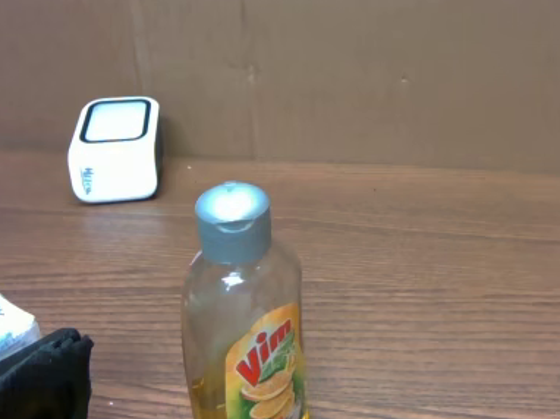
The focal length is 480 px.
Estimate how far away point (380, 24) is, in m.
0.553
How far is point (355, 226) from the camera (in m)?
0.491
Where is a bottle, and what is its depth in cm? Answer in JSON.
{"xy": [242, 298], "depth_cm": 20.4}
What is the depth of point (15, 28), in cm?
61.0
